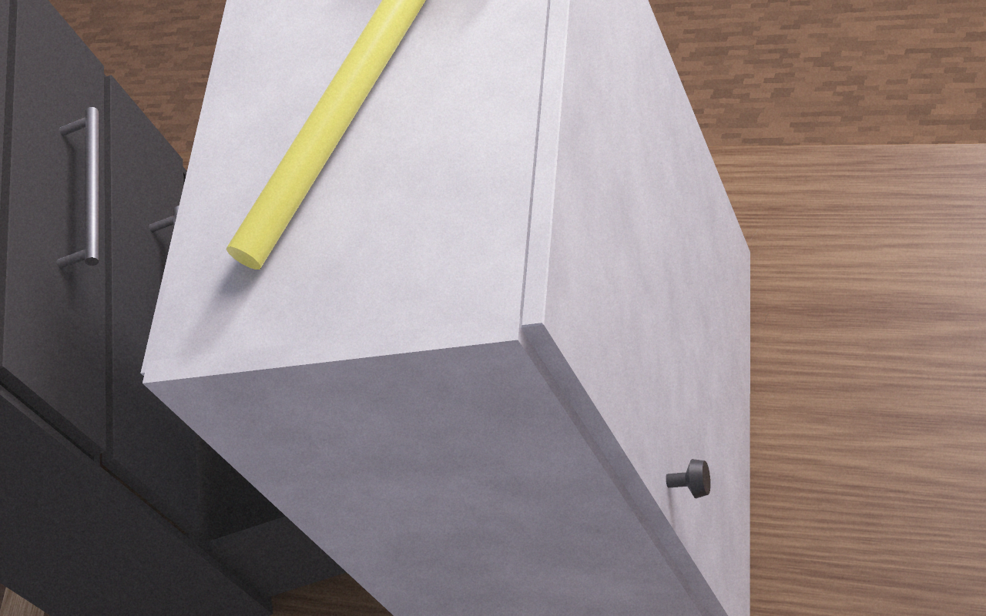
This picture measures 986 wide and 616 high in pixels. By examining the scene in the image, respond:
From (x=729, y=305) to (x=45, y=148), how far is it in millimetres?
601

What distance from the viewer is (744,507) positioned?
1.362 m

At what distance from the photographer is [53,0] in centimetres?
372.4

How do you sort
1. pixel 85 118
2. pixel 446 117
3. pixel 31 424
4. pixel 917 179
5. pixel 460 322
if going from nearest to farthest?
1. pixel 460 322
2. pixel 446 117
3. pixel 31 424
4. pixel 85 118
5. pixel 917 179

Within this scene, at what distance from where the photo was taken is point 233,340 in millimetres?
978

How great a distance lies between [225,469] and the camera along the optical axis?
5.246ft

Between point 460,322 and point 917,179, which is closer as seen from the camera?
point 460,322

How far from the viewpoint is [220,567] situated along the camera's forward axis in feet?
4.675

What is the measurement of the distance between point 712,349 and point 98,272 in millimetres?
523

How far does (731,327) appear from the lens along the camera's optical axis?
139.8 centimetres

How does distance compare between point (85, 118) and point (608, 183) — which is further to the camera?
point (85, 118)

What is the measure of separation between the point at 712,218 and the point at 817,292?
0.529 feet

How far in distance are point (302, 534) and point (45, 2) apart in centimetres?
53.2

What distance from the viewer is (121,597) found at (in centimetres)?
143.2

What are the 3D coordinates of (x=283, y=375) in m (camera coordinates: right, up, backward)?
(-0.127, -0.041, -0.962)

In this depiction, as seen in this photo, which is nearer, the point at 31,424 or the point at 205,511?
the point at 31,424

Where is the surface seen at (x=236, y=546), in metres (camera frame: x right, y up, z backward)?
(-0.229, -0.212, -1.418)

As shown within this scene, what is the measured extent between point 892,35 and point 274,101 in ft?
6.388

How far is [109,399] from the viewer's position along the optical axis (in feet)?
4.293

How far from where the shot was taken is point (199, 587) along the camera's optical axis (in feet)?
4.722

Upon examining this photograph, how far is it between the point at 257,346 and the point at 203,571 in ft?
1.665

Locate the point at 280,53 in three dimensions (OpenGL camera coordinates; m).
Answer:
(-0.147, 0.176, -1.103)

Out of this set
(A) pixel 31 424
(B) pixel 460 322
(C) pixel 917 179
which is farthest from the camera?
(C) pixel 917 179
